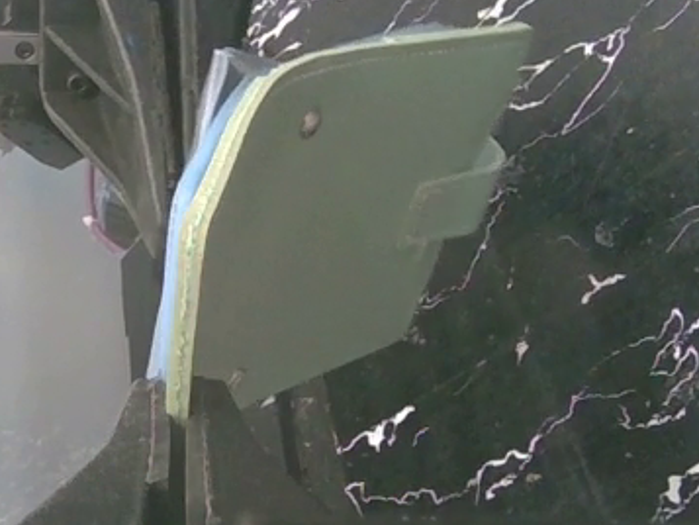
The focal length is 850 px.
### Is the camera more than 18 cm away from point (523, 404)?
yes

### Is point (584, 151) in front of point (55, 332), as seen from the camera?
yes

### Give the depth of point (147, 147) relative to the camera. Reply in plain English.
Point (147, 147) sits about 19.8 cm away.

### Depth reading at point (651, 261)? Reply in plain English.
The depth is 28.9 cm.

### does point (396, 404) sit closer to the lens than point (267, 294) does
no

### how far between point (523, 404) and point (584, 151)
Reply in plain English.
Approximately 9.2 cm.

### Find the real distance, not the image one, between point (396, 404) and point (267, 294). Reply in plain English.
About 18.4 cm.

